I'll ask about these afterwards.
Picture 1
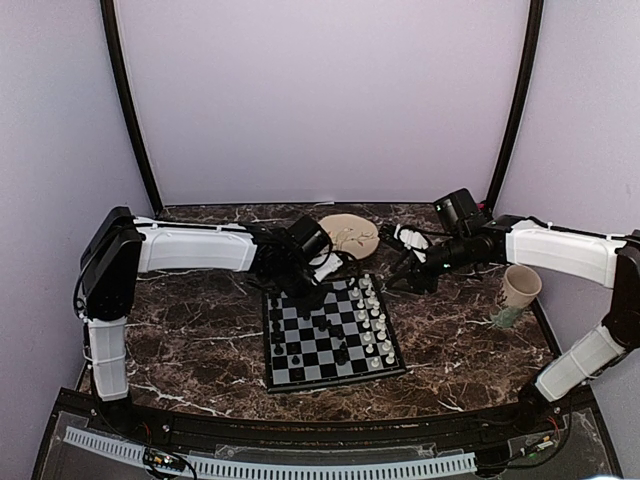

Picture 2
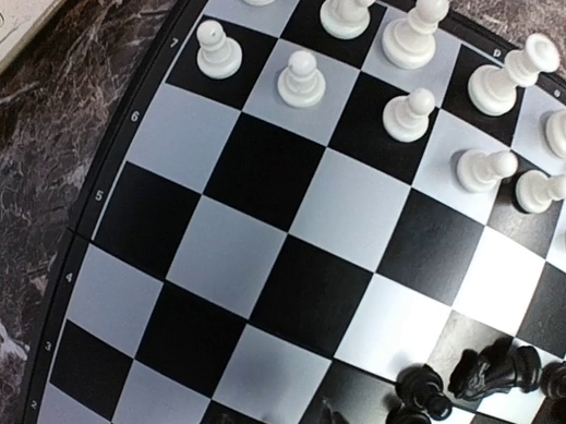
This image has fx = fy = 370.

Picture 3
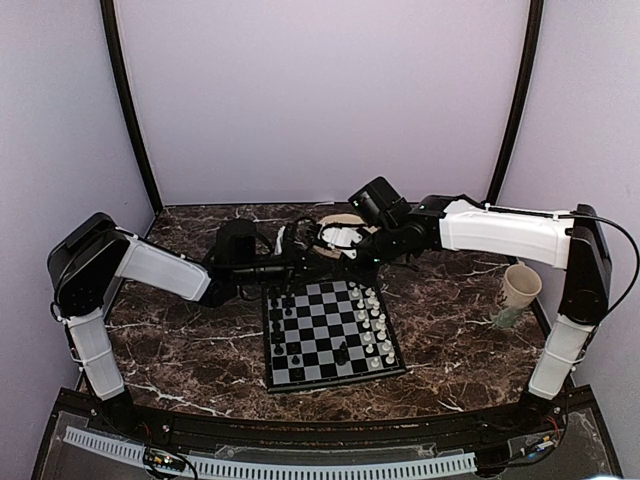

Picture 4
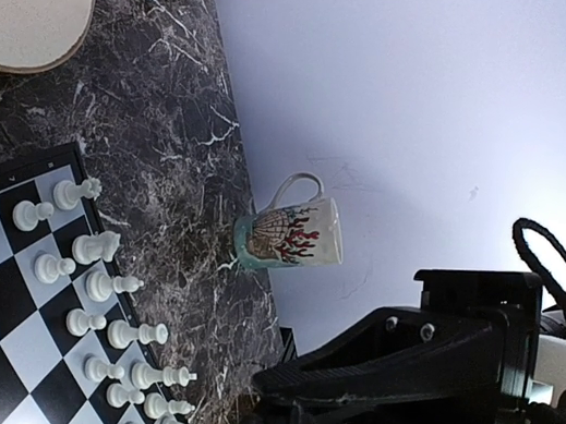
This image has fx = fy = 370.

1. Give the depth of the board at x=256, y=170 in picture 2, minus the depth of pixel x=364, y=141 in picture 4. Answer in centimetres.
-53.1 centimeters
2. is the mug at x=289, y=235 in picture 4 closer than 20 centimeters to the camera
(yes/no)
no
